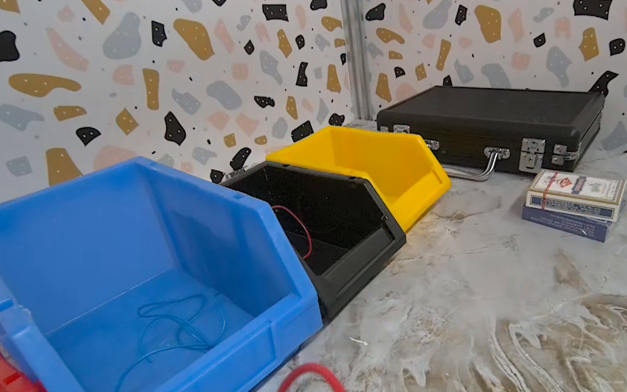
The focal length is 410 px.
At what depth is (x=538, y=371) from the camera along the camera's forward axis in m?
0.253

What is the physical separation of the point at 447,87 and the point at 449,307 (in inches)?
20.37

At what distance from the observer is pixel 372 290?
1.204ft

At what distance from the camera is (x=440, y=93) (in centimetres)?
71.4

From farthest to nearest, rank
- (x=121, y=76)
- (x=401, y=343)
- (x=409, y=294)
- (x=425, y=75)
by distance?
(x=425, y=75), (x=121, y=76), (x=409, y=294), (x=401, y=343)

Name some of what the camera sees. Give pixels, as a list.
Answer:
- red cable [315, 367]

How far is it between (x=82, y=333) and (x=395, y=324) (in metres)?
0.272

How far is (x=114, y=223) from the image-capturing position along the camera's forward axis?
1.370 feet

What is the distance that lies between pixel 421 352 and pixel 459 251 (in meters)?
0.140

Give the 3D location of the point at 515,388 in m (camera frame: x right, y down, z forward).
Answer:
(0.137, 0.122, 0.246)

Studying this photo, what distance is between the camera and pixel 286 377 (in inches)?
11.70

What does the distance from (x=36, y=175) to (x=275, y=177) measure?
0.963 feet

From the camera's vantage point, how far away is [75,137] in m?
0.579

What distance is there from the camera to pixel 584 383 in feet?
0.775

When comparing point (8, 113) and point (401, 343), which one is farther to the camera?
point (8, 113)

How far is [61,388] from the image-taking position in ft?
0.691

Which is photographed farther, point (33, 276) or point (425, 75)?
point (425, 75)

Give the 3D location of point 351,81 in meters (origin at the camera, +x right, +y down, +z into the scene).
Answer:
(0.090, -0.224, 0.914)
